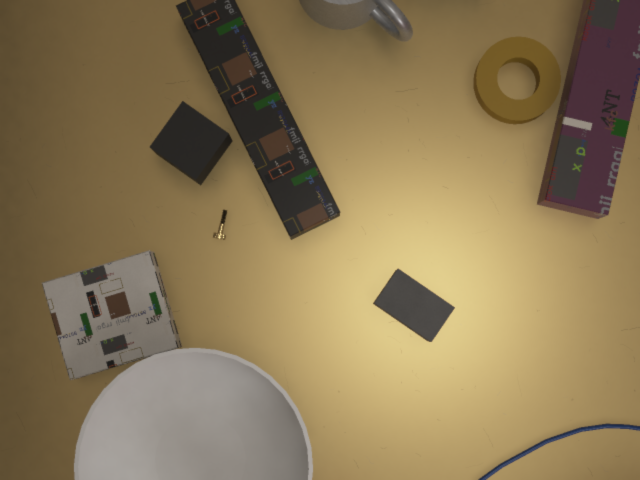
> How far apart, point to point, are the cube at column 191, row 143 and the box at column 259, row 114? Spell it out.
fifty-four millimetres
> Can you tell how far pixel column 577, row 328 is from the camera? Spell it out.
one thousand six millimetres
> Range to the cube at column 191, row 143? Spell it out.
nine hundred seventy-two millimetres
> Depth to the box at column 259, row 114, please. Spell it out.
nine hundred seventy-six millimetres
